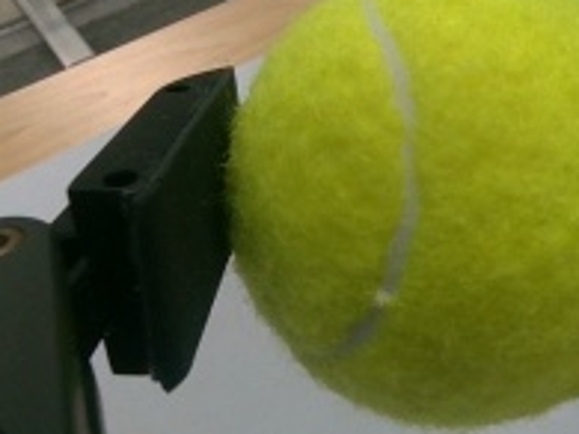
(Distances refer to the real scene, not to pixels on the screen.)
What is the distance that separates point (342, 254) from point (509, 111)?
0.089 feet

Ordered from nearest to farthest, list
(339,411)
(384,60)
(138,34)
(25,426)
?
(25,426), (384,60), (339,411), (138,34)

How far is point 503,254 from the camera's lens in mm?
74

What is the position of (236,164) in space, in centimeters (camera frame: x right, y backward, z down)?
(-0.8, -9.9, -0.8)

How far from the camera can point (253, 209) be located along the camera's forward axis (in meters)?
0.093

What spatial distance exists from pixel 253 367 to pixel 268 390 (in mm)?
13

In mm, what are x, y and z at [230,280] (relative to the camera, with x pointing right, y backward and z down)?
(-25, -300, 28)

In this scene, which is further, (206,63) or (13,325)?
(206,63)

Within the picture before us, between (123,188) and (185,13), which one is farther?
(185,13)

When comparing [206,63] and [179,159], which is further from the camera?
[206,63]

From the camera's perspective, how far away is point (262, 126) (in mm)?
91

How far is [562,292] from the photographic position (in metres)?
0.075

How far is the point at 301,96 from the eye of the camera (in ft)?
0.279

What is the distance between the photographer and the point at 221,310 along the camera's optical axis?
29.1 cm

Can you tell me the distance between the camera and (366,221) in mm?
80

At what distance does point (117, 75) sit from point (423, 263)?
406 millimetres

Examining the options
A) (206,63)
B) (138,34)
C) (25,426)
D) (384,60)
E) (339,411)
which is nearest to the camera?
(25,426)

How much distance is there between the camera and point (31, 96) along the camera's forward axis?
0.446 metres

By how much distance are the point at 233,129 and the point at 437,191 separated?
0.040m

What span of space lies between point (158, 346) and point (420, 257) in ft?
0.114

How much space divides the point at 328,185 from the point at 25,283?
35 mm

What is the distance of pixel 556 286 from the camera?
2.94 inches

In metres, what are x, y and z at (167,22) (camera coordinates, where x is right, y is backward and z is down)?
(-0.303, -1.695, -0.498)
